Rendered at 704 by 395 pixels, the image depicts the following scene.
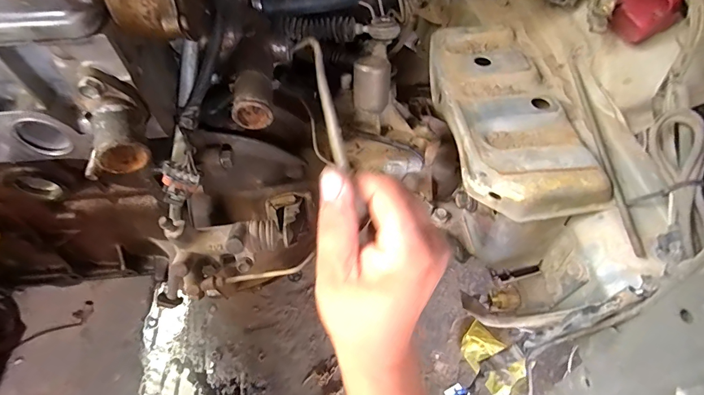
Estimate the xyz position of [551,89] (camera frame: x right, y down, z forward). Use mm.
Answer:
(206, -112, 390)

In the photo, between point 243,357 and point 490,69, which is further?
point 243,357

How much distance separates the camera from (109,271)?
0.514 metres

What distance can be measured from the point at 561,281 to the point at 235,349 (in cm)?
145.1

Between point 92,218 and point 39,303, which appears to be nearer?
point 92,218

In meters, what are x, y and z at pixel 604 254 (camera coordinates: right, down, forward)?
(0.205, 0.047, 0.306)

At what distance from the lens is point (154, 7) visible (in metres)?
0.238

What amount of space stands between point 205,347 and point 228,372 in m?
0.146

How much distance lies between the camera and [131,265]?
20.23 inches

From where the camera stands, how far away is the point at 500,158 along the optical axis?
315 millimetres

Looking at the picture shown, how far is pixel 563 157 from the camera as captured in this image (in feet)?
1.032

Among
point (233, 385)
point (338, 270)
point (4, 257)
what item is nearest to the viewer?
point (338, 270)

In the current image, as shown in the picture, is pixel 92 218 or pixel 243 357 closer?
pixel 92 218

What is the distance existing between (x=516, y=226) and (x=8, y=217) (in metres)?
0.527

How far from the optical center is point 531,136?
0.341 m

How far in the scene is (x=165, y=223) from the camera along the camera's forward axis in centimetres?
33.0

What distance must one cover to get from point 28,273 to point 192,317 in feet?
3.916

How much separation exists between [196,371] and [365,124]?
1.447 metres

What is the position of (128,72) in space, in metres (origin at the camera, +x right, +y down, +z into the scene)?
(-0.153, -0.086, 0.258)

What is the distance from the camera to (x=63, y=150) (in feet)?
1.029

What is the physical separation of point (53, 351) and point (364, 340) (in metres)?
1.832

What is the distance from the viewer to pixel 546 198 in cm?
30.0

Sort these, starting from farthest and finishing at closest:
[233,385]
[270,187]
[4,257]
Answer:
1. [233,385]
2. [4,257]
3. [270,187]
